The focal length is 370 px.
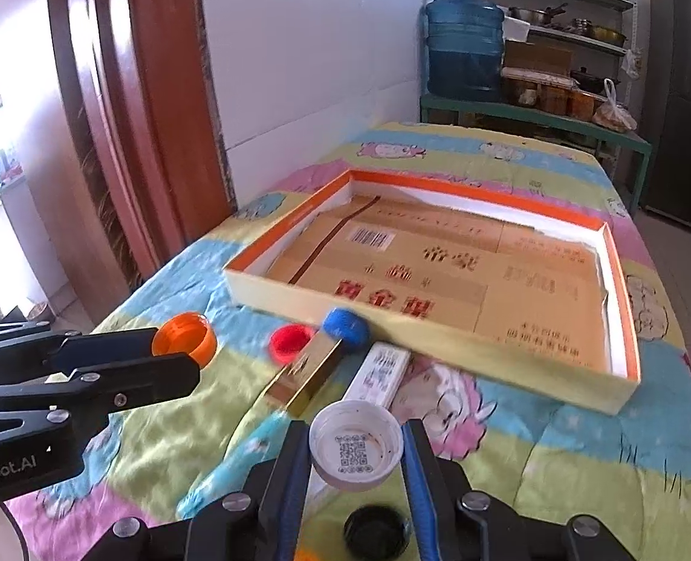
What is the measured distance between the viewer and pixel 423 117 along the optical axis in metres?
1.196

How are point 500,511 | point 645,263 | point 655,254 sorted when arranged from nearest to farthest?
1. point 500,511
2. point 645,263
3. point 655,254

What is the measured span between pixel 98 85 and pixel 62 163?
0.229m

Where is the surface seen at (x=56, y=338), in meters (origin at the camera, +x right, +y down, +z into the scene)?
(-0.129, 0.020, 0.127)

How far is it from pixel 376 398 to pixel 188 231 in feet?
1.019

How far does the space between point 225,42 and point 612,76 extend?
97.24 inches

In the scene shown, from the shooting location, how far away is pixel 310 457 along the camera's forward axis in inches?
4.02

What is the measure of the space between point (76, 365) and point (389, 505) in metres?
0.163

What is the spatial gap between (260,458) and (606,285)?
1.020 ft

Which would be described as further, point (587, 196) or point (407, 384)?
point (587, 196)

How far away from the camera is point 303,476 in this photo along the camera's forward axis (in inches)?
3.58

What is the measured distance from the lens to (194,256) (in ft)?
1.199

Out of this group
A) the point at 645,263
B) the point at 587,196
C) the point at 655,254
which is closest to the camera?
the point at 645,263

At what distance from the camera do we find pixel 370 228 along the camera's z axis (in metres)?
0.354

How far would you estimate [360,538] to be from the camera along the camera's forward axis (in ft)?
0.454

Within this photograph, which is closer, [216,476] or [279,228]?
[216,476]

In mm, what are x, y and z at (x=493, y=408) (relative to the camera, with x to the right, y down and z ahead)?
(86, 72, 193)

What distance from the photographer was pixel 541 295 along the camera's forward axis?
270 millimetres

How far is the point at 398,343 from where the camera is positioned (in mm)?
232

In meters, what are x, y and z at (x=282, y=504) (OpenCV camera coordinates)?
(-0.015, 0.050, 0.073)

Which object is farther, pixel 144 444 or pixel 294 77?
pixel 294 77

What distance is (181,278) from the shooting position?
333 mm

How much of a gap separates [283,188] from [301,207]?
14.6 centimetres
